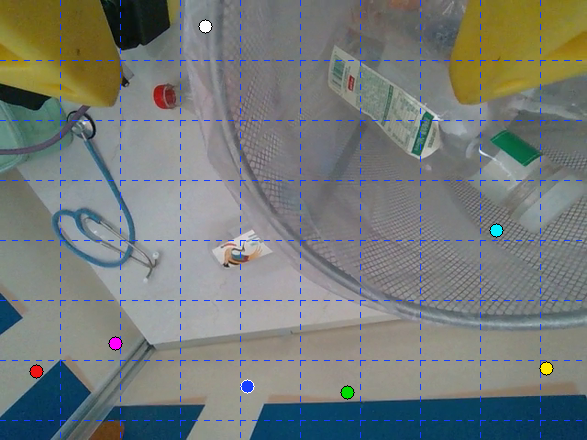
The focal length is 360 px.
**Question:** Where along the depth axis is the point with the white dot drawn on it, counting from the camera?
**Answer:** Approx. 15.3 centimetres.

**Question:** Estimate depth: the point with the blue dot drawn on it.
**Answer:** Approx. 61.7 centimetres.

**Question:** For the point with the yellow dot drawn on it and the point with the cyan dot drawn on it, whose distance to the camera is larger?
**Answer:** The point with the yellow dot drawn on it.

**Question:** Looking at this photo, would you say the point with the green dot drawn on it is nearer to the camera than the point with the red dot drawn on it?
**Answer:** Yes.

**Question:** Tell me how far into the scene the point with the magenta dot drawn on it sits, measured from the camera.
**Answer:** Approx. 81.0 centimetres.

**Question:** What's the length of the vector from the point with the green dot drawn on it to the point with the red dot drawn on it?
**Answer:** Approx. 58.1 centimetres.

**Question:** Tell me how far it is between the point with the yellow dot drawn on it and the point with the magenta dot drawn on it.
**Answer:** Approx. 80.8 centimetres.

